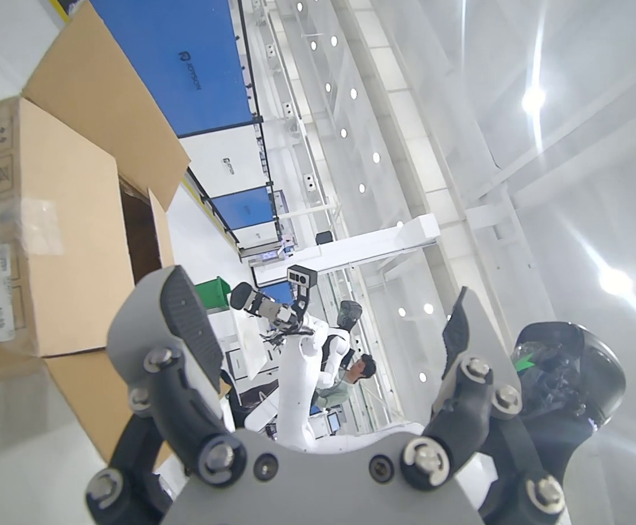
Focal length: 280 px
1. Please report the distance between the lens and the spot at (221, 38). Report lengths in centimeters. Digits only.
214
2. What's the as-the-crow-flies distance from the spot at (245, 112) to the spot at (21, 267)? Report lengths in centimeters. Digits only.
315
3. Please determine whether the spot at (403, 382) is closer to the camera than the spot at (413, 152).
No
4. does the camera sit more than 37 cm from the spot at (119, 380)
No
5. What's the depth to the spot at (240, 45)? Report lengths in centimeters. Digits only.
224
